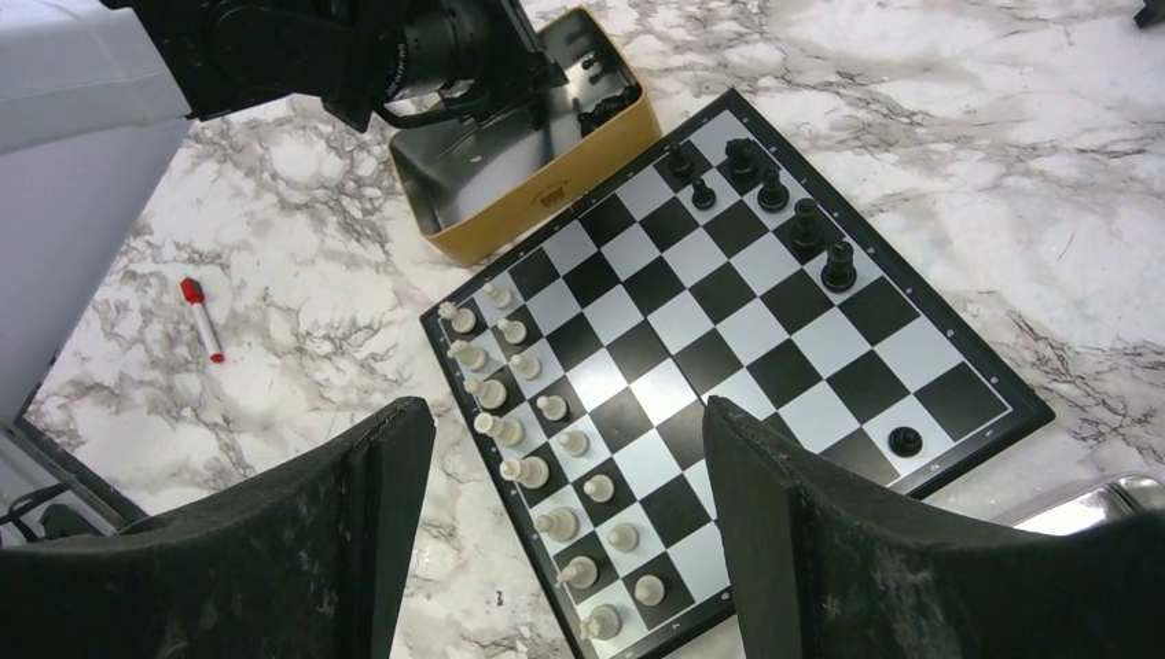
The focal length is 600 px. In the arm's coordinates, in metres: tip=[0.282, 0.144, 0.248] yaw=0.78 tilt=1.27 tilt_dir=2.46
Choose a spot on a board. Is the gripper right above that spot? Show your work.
Board: at (677, 309)
Going straight down, the gripper lands at: (714, 502)
Gap right in the picture ~ -0.009 m
Gap up in the picture ~ 0.117 m
Picture right, in the arm's axes = (cos(yaw), sin(yaw)) = (cos(0.78), sin(0.78)) = (0.711, 0.703)
Picture up, in the arm's axes = (-sin(yaw), cos(yaw)) = (-0.703, 0.711)
Move = gap right * picture right + gap up * picture up = -0.009 * (0.711, 0.703) + 0.117 * (-0.703, 0.711) = (-0.089, 0.077) m
New position = tip + move = (0.282, 0.144) + (-0.089, 0.077) = (0.193, 0.221) m
Distance to move = sqrt((-0.089)**2 + 0.077**2) = 0.118 m
Lined up (within 0.02 m)? 0.118 >= 0.02, so no
